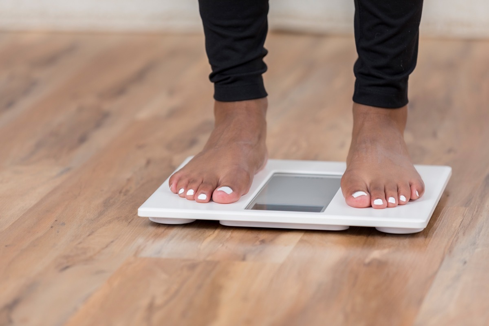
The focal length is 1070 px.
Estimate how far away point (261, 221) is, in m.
1.174
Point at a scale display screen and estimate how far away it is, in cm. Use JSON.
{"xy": [296, 192], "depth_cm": 124.2}
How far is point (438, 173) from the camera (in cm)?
128.7
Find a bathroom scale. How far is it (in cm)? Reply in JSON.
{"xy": [301, 200], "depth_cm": 121.5}
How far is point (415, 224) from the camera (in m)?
1.144
